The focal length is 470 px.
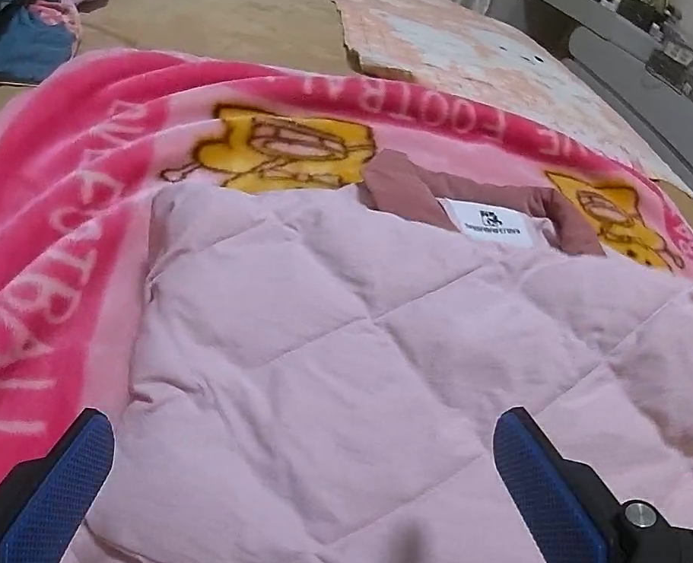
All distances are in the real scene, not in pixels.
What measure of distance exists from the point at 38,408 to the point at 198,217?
0.14m

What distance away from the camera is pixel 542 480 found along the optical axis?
8.8 centimetres

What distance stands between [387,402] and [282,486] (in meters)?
0.06

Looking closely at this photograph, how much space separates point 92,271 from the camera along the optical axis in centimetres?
26.9

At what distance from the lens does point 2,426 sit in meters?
0.19

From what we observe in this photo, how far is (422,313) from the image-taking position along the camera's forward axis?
8.57 inches

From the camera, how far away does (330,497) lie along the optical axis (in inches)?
6.07

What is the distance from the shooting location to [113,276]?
276 millimetres

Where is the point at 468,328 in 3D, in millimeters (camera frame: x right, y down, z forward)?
(58, 22, 214)

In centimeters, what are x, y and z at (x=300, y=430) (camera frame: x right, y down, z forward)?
(-1.7, 5.6, 17.0)

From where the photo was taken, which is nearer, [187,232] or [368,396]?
[368,396]

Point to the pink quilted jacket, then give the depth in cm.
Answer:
[340, 351], 19.6 cm

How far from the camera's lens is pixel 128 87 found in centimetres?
40.1

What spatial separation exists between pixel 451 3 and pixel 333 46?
97.8cm

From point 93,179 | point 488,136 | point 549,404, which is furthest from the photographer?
point 488,136

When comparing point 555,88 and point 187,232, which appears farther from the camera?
point 555,88

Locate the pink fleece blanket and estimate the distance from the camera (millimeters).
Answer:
(28, 290), 230 millimeters

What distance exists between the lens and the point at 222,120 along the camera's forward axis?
0.40 meters

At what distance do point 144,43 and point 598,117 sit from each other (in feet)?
2.97
